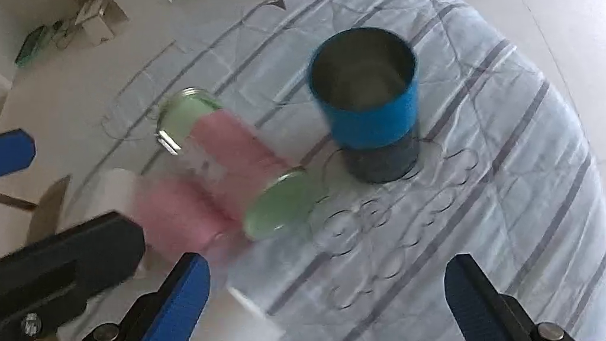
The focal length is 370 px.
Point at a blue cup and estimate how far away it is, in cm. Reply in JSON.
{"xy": [363, 73], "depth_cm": 21.4}
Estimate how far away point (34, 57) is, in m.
1.90
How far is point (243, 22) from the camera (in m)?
0.40
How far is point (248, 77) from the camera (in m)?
0.36
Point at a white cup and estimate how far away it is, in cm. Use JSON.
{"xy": [235, 337], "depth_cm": 21.5}
